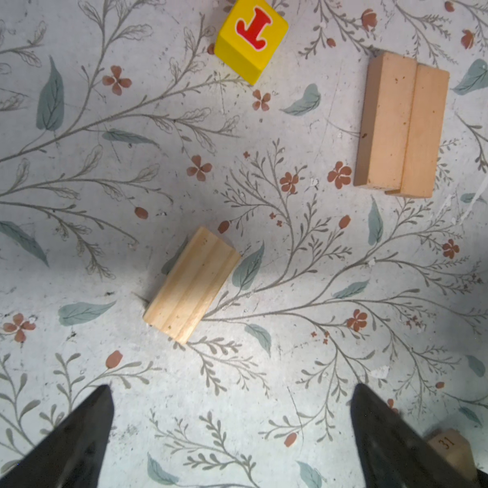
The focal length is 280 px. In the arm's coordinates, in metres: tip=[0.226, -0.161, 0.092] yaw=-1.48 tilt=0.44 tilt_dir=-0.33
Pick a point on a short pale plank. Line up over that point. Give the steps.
Short pale plank: at (208, 260)
Going straight down, the gripper lands at: (204, 319)
Error right in the picture ≈ 0.001 m
Error up in the picture ≈ 0.037 m
Picture right, in the arm's axes = (cos(yaw), sin(yaw)) = (cos(-1.48), sin(-1.48)) = (0.091, -0.996)
Picture up, in the arm's axes = (-sin(yaw), cos(yaw)) = (0.996, 0.091)
Move = error right × picture right + error up × picture up = 0.001 × (0.091, -0.996) + 0.037 × (0.996, 0.091) = (0.037, 0.002) m
Target = tip + move = (0.226, -0.161) + (0.037, 0.002) = (0.263, -0.159) m
Length of the move = √(0.037² + 0.002²) = 0.037 m
Lined up to begin with (within 0.02 m)? 0.037 ≥ 0.02, so no
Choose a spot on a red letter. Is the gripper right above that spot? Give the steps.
Red letter: at (262, 19)
Going straight down, the gripper lands at: (204, 319)
Error right in the picture ≈ 0.030 m
Error up in the picture ≈ 0.159 m
Picture right, in the arm's axes = (cos(yaw), sin(yaw)) = (cos(-1.48), sin(-1.48)) = (0.091, -0.996)
Picture up, in the arm's axes = (-sin(yaw), cos(yaw)) = (0.996, 0.091)
Move = error right × picture right + error up × picture up = 0.030 × (0.091, -0.996) + 0.159 × (0.996, 0.091) = (0.161, -0.015) m
Target = tip + move = (0.226, -0.161) + (0.161, -0.015) = (0.387, -0.176) m
Length of the move = √(0.161² + (-0.015)²) = 0.162 m
Lined up (within 0.02 m)? 0.162 ≥ 0.02, so no
